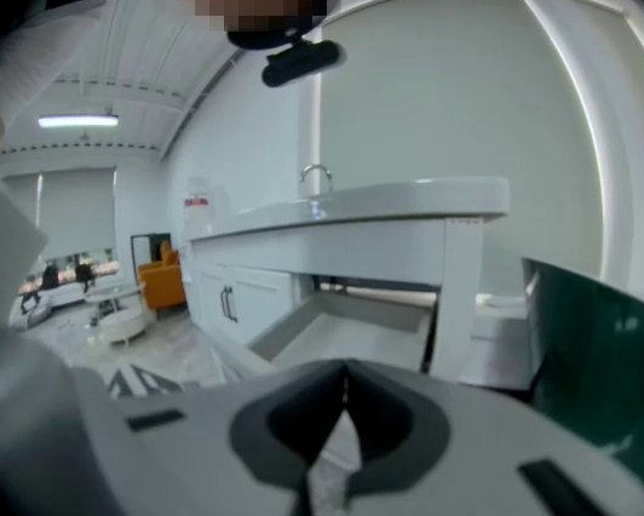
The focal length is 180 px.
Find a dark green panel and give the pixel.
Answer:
[607,355]

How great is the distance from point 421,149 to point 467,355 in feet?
3.101

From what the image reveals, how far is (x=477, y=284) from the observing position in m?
0.187

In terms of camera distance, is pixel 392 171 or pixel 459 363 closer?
pixel 459 363

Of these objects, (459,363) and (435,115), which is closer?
(459,363)

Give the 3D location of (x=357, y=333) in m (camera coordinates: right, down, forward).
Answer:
(0.069, 0.150, 0.338)

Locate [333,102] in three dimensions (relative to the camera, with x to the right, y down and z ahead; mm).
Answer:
(47, -983, 969)

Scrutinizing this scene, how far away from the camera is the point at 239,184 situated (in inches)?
52.18

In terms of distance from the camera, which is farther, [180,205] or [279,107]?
[180,205]

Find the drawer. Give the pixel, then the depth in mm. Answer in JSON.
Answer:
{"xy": [352, 324], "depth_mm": 367}

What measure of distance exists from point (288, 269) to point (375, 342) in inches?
9.03

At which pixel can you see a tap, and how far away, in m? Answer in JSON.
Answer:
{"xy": [328, 175], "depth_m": 0.767}

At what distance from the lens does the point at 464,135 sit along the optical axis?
1.972 feet

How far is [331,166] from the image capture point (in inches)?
40.58

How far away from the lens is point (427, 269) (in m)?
0.227

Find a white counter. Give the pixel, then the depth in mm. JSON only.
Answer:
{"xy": [364, 202], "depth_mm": 263}

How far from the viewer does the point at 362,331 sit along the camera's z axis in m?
0.342

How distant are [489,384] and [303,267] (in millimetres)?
907

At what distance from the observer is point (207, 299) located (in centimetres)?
69.4

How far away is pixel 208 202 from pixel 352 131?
1.324 meters

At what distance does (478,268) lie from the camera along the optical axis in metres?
0.185
